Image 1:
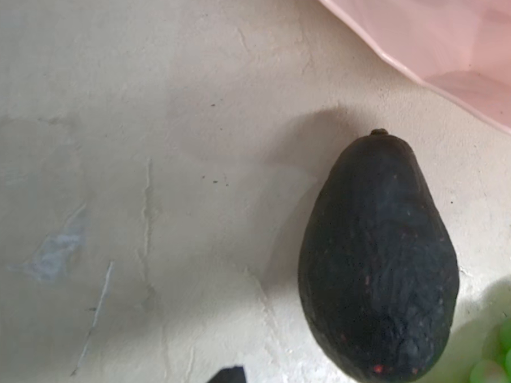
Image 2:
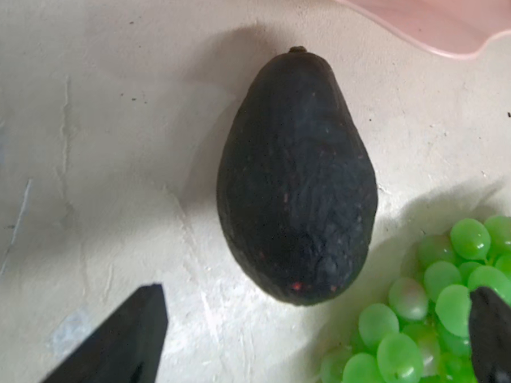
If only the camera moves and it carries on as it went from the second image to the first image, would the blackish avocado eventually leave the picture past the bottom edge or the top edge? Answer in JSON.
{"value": "the bottom edge"}
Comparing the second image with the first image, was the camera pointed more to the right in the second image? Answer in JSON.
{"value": "yes"}
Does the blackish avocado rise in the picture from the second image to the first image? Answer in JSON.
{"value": "no"}
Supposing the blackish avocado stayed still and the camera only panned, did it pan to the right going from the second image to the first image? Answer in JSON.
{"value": "no"}
